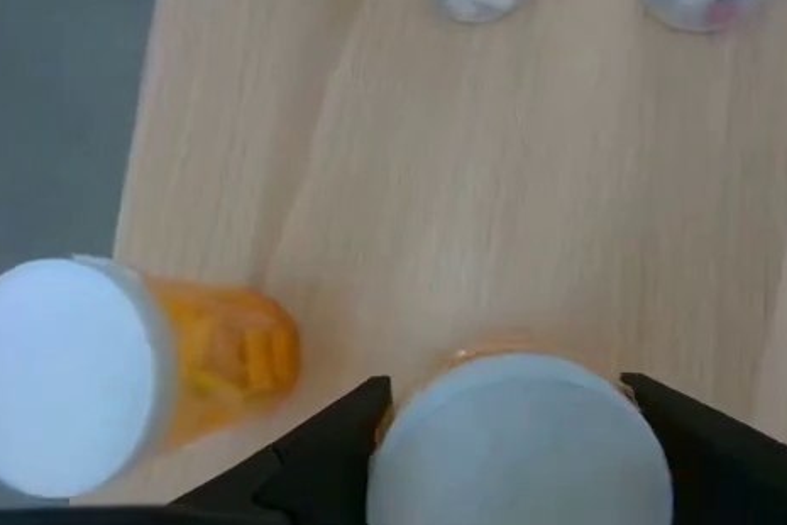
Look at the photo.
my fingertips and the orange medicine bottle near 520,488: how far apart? 0.039 m.
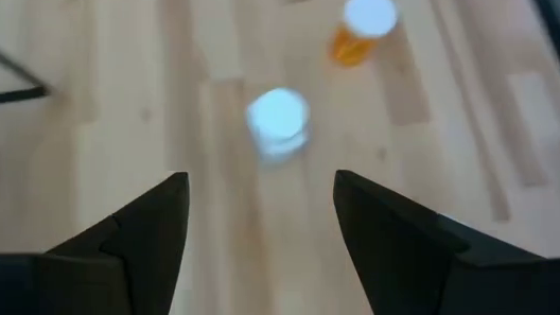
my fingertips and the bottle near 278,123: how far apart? 0.147 m.
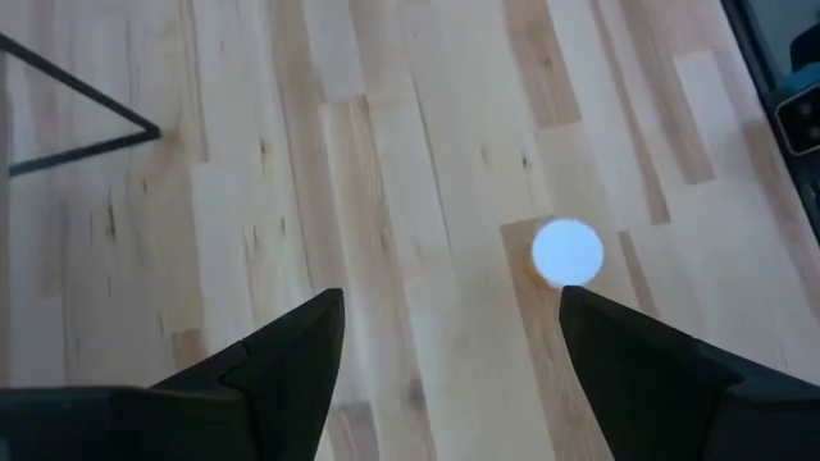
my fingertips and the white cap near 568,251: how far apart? 0.185 m.
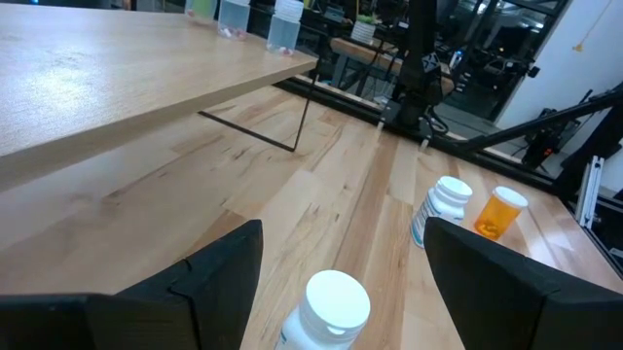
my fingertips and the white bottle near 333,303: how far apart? 0.083 m.
